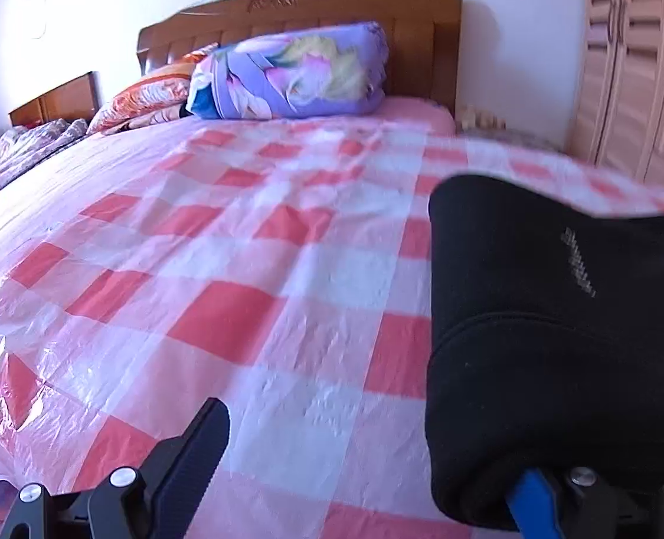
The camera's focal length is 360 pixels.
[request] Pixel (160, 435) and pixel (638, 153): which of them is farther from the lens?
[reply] pixel (638, 153)
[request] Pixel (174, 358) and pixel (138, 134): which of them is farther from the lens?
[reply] pixel (138, 134)
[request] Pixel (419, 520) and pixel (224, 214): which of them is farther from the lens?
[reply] pixel (224, 214)
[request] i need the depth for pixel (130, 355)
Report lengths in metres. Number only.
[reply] 0.179
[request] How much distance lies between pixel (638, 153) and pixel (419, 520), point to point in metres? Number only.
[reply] 1.311
